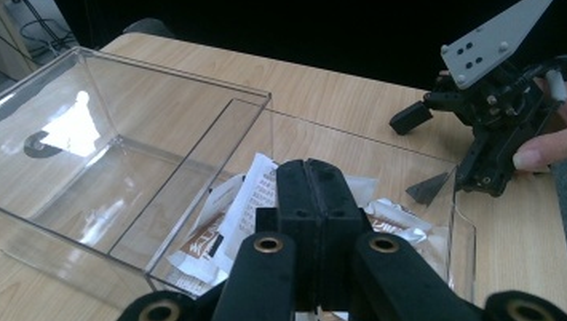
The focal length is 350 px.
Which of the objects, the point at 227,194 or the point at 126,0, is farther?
the point at 126,0

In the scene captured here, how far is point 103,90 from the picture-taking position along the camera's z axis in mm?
328

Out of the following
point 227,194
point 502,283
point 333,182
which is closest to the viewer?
point 333,182

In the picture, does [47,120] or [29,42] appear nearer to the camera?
[47,120]

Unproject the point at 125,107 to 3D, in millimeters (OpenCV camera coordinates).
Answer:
(-156, -52, 336)

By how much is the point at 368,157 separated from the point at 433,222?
0.06 metres

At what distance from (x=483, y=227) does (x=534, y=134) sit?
89 millimetres

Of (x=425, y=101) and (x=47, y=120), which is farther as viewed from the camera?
(x=425, y=101)

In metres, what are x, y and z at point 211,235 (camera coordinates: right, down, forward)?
(-0.050, 0.052, 0.238)

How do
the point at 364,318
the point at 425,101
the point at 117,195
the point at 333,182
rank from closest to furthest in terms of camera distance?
the point at 364,318
the point at 333,182
the point at 117,195
the point at 425,101

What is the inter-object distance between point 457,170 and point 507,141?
87 mm

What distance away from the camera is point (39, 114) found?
281mm

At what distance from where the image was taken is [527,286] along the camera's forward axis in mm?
278

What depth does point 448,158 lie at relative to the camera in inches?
14.64

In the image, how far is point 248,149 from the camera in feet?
0.82

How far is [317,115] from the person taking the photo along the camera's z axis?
41.4cm

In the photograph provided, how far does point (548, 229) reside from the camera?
0.32 m

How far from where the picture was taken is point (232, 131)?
0.803ft

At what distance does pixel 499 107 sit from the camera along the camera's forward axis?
10.75 inches

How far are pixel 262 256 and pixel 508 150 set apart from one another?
279 mm

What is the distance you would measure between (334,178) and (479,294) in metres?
0.24

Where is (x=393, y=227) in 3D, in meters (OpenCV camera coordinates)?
(0.074, 0.045, 0.236)

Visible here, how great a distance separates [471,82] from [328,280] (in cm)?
24.5
